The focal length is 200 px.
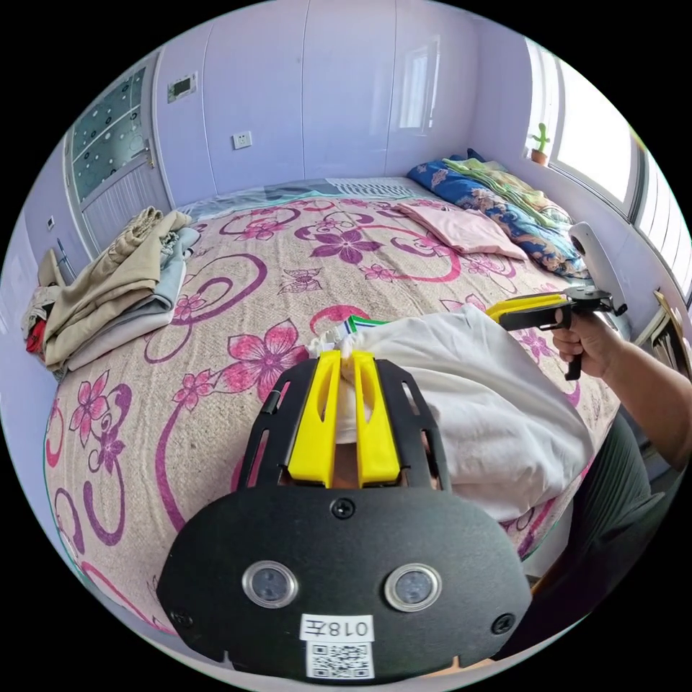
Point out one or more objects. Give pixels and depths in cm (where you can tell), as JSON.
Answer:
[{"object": "white short sleeve", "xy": [468, 390]}, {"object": "bed", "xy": [238, 289], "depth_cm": 35.8}]

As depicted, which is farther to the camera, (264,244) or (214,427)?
(264,244)

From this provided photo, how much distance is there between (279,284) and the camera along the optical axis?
0.373m

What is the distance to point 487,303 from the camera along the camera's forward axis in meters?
0.370

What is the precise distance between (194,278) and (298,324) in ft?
1.088

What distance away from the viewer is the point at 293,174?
106.8cm

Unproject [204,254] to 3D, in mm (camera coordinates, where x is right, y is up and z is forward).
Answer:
(-413, 281, 452)

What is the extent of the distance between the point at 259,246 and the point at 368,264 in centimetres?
29.3

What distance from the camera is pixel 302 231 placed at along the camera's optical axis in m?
0.513

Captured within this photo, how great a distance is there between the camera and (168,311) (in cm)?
28.7

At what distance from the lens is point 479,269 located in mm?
459

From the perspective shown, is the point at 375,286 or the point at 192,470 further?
the point at 375,286

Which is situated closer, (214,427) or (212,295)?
(214,427)

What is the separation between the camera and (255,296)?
1.143 ft

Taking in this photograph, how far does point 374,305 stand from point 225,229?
0.639m

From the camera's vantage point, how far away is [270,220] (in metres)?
0.585

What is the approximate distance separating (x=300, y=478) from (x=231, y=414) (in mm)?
200

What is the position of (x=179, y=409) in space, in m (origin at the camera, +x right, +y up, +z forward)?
(-0.223, -0.075, 0.205)
